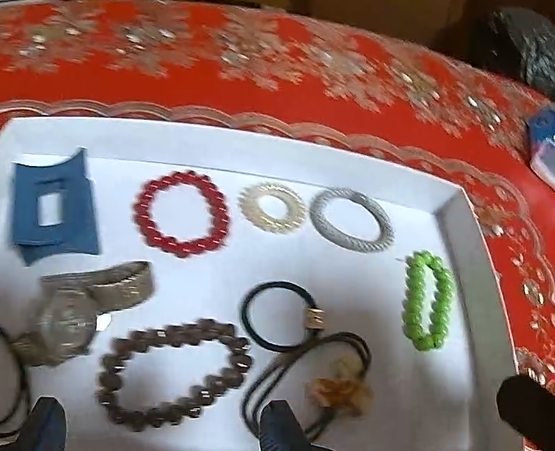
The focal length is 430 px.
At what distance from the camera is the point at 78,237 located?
23.0cm

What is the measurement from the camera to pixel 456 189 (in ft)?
1.057

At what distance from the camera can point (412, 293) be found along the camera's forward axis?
0.924 ft

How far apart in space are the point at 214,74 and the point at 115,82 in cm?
9.2

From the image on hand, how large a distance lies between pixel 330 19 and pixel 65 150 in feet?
2.407

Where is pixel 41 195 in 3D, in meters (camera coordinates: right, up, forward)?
(-0.151, 0.024, 0.253)

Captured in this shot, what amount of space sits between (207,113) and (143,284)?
0.183m

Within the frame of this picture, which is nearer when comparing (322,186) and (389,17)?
(322,186)

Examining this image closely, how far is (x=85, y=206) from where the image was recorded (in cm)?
21.9

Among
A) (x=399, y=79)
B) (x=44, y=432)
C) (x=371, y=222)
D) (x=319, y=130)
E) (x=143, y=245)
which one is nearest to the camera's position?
(x=44, y=432)

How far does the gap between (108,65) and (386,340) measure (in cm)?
33.4

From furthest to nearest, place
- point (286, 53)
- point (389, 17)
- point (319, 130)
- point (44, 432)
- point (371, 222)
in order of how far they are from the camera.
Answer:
point (389, 17), point (286, 53), point (319, 130), point (371, 222), point (44, 432)

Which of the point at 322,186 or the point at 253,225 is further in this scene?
the point at 322,186

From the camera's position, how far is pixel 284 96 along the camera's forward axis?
1.286 feet

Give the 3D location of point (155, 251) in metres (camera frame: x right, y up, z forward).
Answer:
(-0.072, -0.015, 0.248)

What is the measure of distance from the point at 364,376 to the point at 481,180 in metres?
0.267

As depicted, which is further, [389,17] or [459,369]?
[389,17]

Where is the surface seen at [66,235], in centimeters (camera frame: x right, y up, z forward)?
(-11.2, -0.3, 21.3)

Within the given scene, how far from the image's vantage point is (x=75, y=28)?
0.412 meters

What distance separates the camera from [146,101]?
1.123ft

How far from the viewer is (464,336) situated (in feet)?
0.902

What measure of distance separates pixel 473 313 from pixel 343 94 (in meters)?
0.245

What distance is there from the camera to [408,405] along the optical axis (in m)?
0.232
